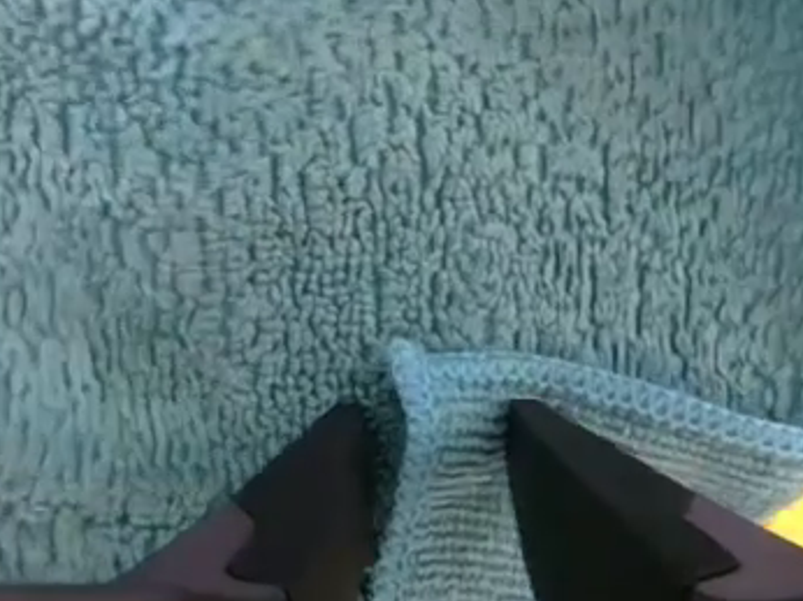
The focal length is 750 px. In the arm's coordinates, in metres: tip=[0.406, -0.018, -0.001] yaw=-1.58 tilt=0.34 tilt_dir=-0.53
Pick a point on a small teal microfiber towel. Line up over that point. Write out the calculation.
Small teal microfiber towel: at (126, 165)
Going straight down, the gripper lands at: (431, 435)
Error right in the picture ≈ -0.041 m
Error up in the picture ≈ 0.038 m
Picture right, in the arm's axes = (cos(yaw), sin(yaw)) = (cos(-1.58), sin(-1.58)) = (-0.009, -1.000)
Picture up, in the arm's axes = (-sin(yaw), cos(yaw)) = (1.000, -0.009)
Move = error right * picture right + error up * picture up = -0.041 * (-0.009, -1.000) + 0.038 * (1.000, -0.009) = (0.038, 0.041) m
New position = tip + move = (0.406, -0.018) + (0.038, 0.041) = (0.444, 0.023) m
Length of the move = sqrt(0.038^2 + 0.041^2) = 0.056 m
Lined up before moving (within 0.02 m)? 0.056 >= 0.02, so no
